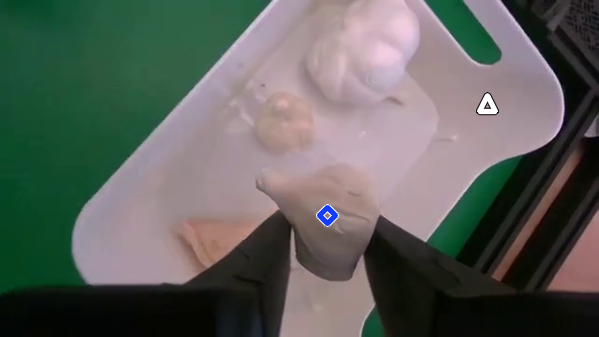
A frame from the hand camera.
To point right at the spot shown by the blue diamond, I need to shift 0.3 centimetres left and 1.3 centimetres up.
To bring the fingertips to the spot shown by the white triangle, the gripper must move 9.5 centimetres right, 3.1 centimetres up and 7.6 centimetres forward.
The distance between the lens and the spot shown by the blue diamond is 8.6 centimetres.
